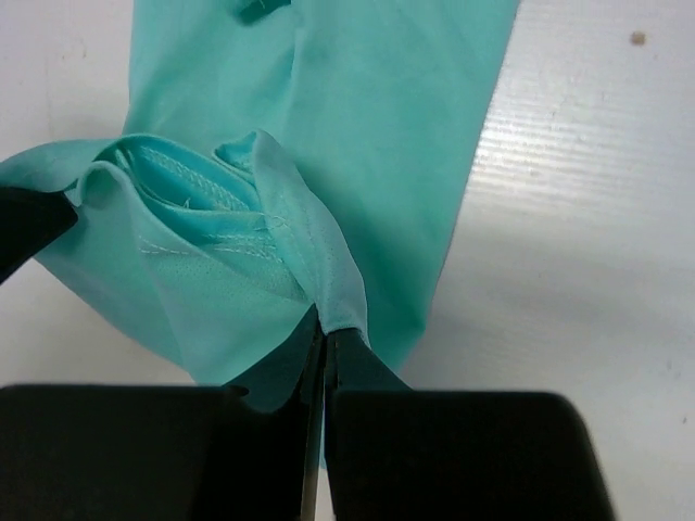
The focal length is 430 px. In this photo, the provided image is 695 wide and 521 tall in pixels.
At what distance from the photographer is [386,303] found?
9.22 inches

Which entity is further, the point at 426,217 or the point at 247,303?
the point at 426,217

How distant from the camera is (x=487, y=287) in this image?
218 mm

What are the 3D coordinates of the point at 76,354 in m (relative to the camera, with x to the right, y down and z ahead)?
(-0.197, 0.064, 0.306)

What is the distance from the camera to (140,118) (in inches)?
10.03

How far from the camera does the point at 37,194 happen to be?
0.571 ft

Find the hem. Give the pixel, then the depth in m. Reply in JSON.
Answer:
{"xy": [196, 206], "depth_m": 0.192}

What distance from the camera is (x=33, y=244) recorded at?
0.17m

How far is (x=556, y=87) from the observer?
0.645 feet

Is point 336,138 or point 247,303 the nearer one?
point 247,303

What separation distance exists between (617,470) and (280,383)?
21.7cm

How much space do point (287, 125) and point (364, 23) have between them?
6.5 cm

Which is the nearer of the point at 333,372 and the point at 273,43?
the point at 333,372

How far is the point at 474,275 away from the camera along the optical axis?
0.22 meters

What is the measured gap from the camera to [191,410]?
0.03 meters

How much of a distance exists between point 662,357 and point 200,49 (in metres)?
0.29

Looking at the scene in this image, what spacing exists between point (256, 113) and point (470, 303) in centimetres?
15.7

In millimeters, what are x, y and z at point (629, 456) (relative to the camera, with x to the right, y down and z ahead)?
(142, 95, 211)
